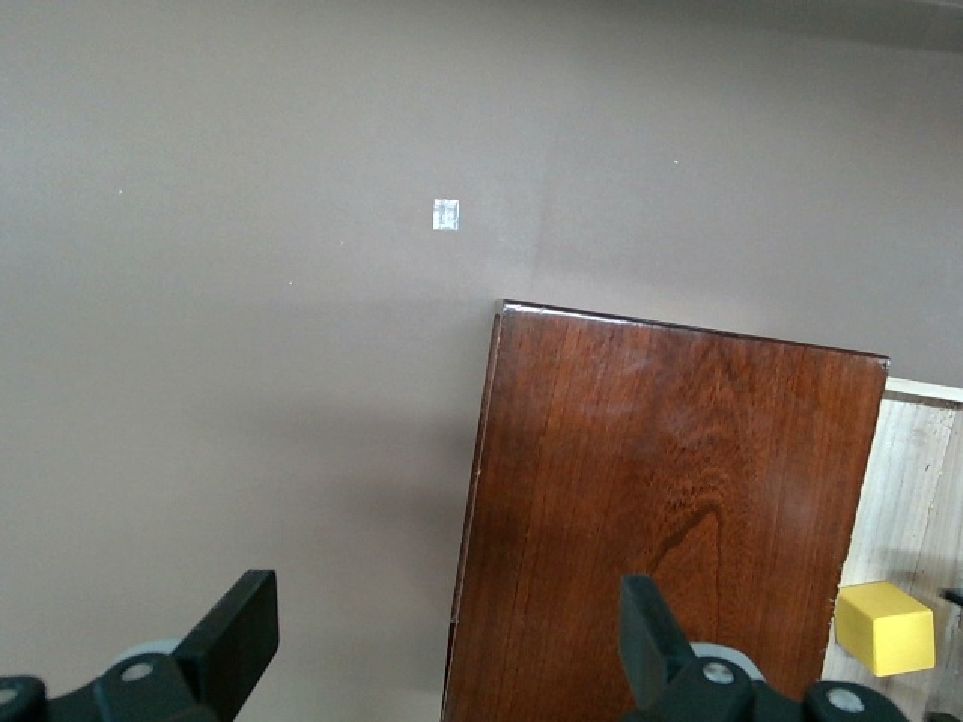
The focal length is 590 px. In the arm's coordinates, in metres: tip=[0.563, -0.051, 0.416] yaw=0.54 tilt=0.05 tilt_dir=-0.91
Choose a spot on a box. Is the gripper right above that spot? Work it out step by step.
Box: at (664, 513)
Going straight down, the gripper lands at: (473, 373)
Gap right in the picture ≈ 0.128 m
Gap up in the picture ≈ -0.068 m
Picture right, in the arm's axes = (cos(yaw), sin(yaw)) = (cos(0.54), sin(0.54)) = (0.858, 0.514)
Picture up, in the arm's axes = (-sin(yaw), cos(yaw)) = (-0.514, 0.858)
Move = gap right · picture right + gap up · picture up = 0.128 · (0.858, 0.514) + (-0.068) · (-0.514, 0.858) = (0.145, 0.007) m
Target = tip + move = (0.563, -0.051) + (0.145, 0.007) = (0.708, -0.044) m
Length of the move = √(0.145² + 0.007²) = 0.145 m
Lined up (within 0.02 m)? 0.145 ≥ 0.02, so no
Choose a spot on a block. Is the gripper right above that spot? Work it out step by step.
Block: at (887, 627)
Going straight down, the gripper lands at: (473, 373)
Gap right in the picture ≈ 0.317 m
Gap up in the picture ≈ -0.182 m
Picture right, in the arm's axes = (cos(yaw), sin(yaw)) = (cos(0.54), sin(0.54)) = (0.858, 0.514)
Picture up, in the arm's axes = (-sin(yaw), cos(yaw)) = (-0.514, 0.858)
Move = gap right · picture right + gap up · picture up = 0.317 · (0.858, 0.514) + (-0.182) · (-0.514, 0.858) = (0.366, 0.007) m
Target = tip + move = (0.563, -0.051) + (0.366, 0.007) = (0.929, -0.044) m
Length of the move = √(0.366² + 0.007²) = 0.366 m
Lined up (within 0.02 m)? 0.366 ≥ 0.02, so no
